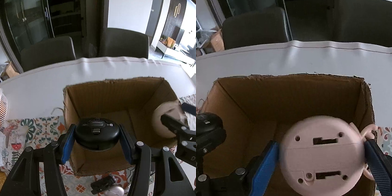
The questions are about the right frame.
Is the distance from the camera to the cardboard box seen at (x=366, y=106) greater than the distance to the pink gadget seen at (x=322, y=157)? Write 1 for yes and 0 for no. 1
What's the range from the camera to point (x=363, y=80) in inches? 6.0
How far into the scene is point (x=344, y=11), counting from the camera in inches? 19.6
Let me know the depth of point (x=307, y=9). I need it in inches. 89.2
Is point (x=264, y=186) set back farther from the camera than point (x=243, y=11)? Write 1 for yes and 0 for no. 0
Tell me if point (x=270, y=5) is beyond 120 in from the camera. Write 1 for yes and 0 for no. 0
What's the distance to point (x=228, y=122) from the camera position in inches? 9.8
